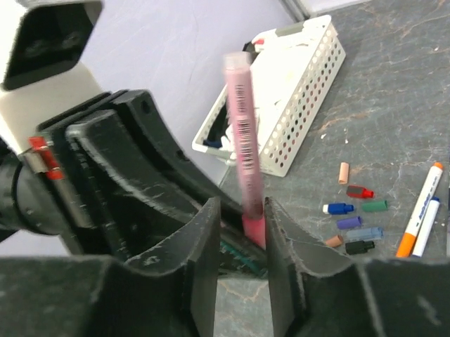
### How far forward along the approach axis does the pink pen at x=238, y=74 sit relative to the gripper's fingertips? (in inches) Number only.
0.8

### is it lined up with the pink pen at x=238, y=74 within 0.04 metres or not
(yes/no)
no

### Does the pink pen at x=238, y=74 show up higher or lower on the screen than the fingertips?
higher

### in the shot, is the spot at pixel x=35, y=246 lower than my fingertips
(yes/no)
yes

